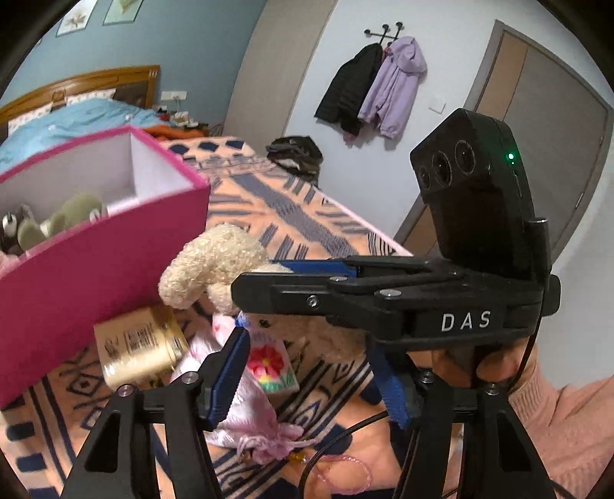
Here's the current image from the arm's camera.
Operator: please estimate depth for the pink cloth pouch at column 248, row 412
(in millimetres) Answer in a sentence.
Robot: From where the picture was taken, the pink cloth pouch at column 248, row 412 is about 125 mm away.
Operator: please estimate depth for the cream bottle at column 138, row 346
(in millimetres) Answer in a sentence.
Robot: From where the picture was taken, the cream bottle at column 138, row 346 is about 134 mm away.
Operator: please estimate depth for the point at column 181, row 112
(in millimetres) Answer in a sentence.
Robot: From where the picture was taken, the point at column 181, row 112 is about 1570 mm away.
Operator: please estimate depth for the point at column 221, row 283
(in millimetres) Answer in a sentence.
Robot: From where the picture was taken, the point at column 221, row 283 is about 121 mm away.
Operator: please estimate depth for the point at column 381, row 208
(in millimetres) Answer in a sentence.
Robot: From where the picture was taken, the point at column 381, row 208 is about 1441 mm away.
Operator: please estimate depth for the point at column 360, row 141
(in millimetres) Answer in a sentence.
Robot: From where the picture was taken, the point at column 360, row 141 is about 1332 mm away.
